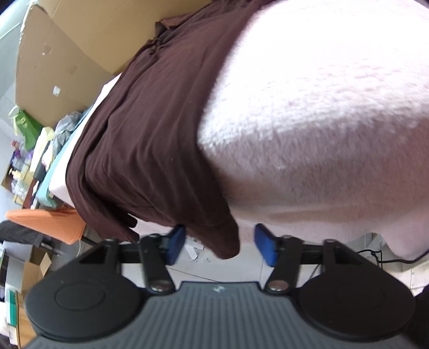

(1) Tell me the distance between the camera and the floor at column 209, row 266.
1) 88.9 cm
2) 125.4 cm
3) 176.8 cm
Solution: 1
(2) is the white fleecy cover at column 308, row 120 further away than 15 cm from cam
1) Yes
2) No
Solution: 2
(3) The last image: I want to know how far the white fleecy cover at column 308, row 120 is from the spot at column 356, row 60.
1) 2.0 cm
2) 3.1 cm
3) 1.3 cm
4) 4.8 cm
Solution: 4
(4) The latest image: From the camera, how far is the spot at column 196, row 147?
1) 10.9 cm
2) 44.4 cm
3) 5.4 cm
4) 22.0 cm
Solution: 1
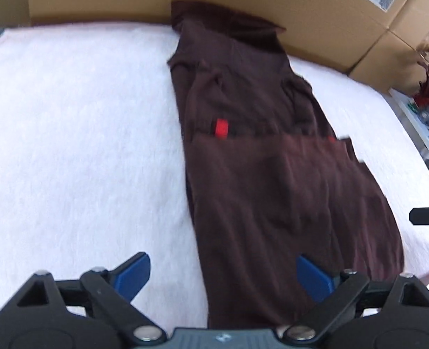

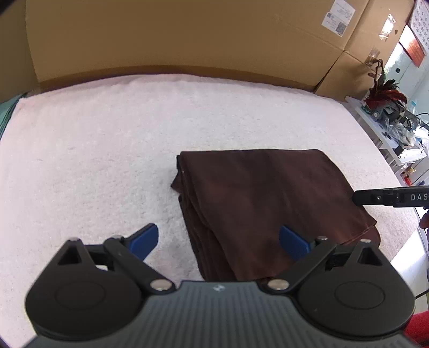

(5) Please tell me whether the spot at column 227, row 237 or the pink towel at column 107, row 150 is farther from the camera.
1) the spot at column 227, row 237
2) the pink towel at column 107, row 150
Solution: 2
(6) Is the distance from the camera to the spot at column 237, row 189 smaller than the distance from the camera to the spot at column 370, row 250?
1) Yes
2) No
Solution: 2
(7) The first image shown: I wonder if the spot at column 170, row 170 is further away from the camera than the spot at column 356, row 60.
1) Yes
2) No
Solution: 1
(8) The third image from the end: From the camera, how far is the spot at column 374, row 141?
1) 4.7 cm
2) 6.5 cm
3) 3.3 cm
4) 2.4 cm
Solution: 2
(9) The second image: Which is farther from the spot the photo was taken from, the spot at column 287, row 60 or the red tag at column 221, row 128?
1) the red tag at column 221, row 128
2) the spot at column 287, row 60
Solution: 2
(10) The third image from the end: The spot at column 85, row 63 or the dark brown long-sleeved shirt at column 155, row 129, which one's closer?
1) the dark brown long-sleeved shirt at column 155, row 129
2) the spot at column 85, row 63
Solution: 1
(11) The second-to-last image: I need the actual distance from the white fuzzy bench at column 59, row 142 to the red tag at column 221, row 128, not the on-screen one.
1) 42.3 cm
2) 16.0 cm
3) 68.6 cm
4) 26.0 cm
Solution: 2
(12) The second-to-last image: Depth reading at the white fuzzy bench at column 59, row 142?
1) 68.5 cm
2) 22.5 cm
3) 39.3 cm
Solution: 2
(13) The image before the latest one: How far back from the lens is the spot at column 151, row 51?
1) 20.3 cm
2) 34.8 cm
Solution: 2
